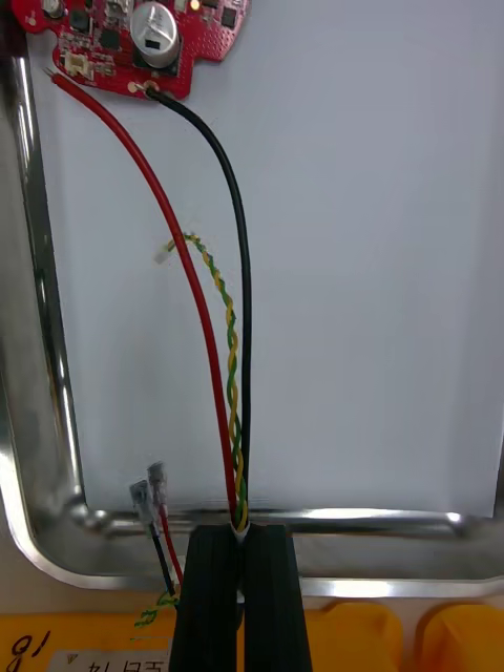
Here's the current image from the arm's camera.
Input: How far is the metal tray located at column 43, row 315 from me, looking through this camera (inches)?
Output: 7.4
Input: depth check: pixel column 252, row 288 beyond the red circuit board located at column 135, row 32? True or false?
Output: True
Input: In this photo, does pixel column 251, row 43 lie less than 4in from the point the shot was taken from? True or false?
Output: False
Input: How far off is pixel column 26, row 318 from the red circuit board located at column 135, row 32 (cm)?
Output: 12.0
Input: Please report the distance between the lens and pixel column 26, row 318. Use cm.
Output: 18.1
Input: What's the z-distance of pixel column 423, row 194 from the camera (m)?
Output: 0.172
